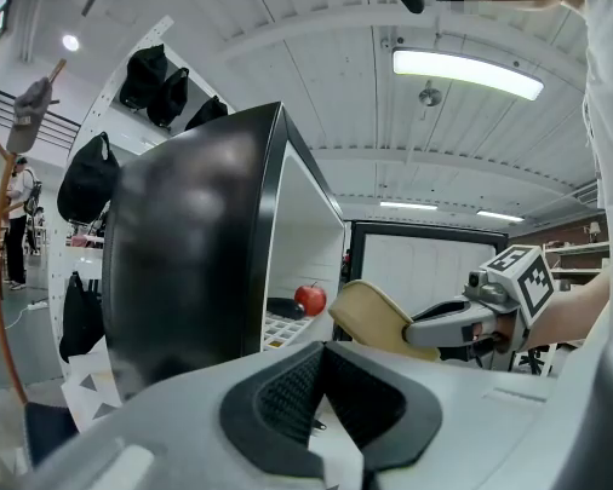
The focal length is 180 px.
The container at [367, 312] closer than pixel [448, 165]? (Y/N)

Y

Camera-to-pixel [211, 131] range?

15 cm

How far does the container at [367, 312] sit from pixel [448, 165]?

304 cm

